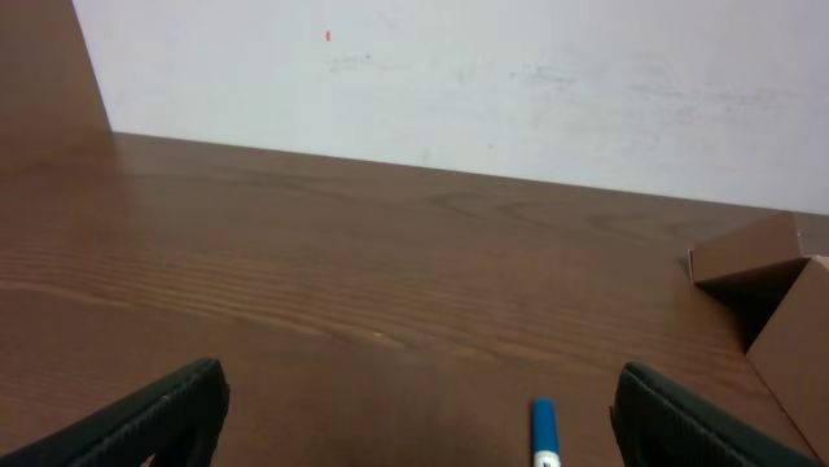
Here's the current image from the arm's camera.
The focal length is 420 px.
From the fingertips, the distance to the box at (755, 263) comes to 0.37 m.
The planar move that aligns the end effector with the blue marker is 0.08 m to the right and 0.15 m down.
The along-axis distance from the fingertips to the blue marker works out to 0.11 m.
